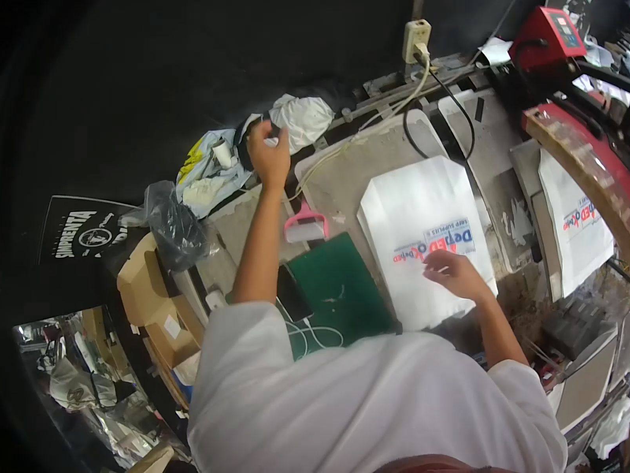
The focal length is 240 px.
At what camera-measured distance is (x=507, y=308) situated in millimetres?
1093

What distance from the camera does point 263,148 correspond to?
42.7cm

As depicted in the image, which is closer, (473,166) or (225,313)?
(225,313)

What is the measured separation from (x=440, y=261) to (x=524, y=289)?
1.254 m

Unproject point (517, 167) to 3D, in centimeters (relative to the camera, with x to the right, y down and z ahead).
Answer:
(47.3, -16.3, 41.1)

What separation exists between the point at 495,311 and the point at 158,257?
101.7 cm

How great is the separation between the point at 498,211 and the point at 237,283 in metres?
0.677

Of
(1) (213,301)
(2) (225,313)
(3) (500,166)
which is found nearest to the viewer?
(2) (225,313)

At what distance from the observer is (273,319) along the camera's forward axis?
1.154 ft

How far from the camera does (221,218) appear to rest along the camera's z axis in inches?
28.40

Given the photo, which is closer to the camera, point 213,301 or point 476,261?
point 476,261

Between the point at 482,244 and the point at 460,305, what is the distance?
17.3cm

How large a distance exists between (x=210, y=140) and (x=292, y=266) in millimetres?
408

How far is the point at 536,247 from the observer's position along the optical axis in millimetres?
503

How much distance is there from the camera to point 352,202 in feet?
2.056

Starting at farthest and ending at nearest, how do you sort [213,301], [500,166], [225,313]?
[213,301] > [500,166] > [225,313]

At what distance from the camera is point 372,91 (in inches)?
23.79

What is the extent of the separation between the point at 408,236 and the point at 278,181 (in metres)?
0.350

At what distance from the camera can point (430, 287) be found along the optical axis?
57.5 centimetres

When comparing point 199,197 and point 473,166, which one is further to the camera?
point 199,197

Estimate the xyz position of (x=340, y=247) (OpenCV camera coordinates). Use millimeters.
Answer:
(67, 30, 650)

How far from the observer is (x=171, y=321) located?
793 millimetres

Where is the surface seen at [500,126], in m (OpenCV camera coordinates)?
(0.531, -0.321, 0.500)
